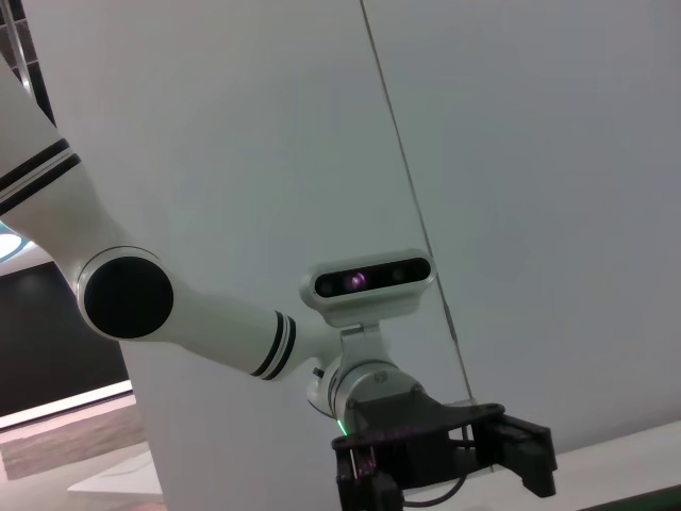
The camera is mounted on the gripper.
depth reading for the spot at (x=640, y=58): 794 millimeters
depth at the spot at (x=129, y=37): 789 millimeters
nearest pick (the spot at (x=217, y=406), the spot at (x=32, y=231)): the spot at (x=32, y=231)
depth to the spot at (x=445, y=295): 802 millimeters
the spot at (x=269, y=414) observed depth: 808 millimeters
